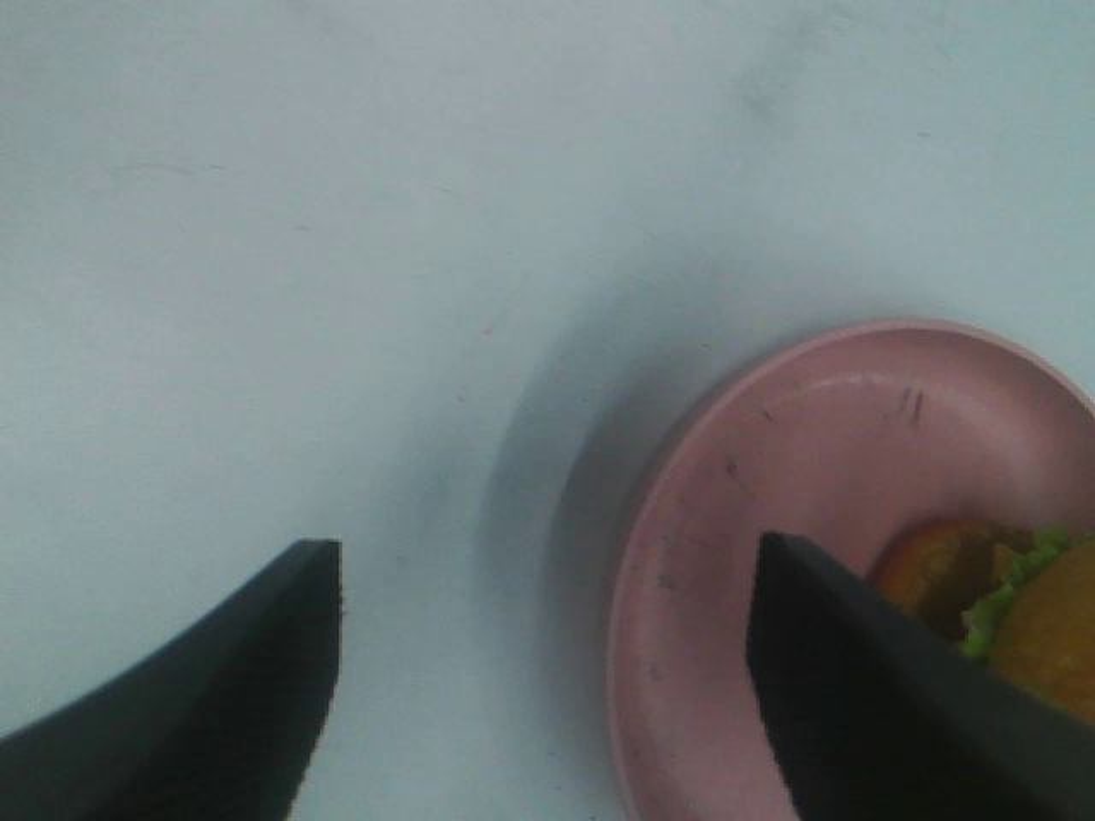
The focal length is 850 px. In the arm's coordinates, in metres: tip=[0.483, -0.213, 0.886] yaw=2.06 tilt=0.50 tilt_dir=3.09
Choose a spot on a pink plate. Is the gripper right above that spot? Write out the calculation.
Pink plate: at (804, 462)
Going straight down, the gripper lands at: (416, 514)
Error right in the picture ≈ 0.122 m
Error up in the picture ≈ 0.013 m
Picture right, in the arm's axes = (cos(yaw), sin(yaw)) = (cos(2.06), sin(2.06)) = (-0.470, 0.883)
Picture up, in the arm's axes = (-sin(yaw), cos(yaw)) = (-0.883, -0.470)
Move = error right * picture right + error up * picture up = 0.122 * (-0.470, 0.883) + 0.013 * (-0.883, -0.470) = (-0.069, 0.102) m
Target = tip + move = (0.483, -0.213) + (-0.069, 0.102) = (0.414, -0.111) m
Length of the move = sqrt((-0.069)^2 + 0.102^2) = 0.123 m
Lined up (within 0.02 m)? 0.123 >= 0.02, so no
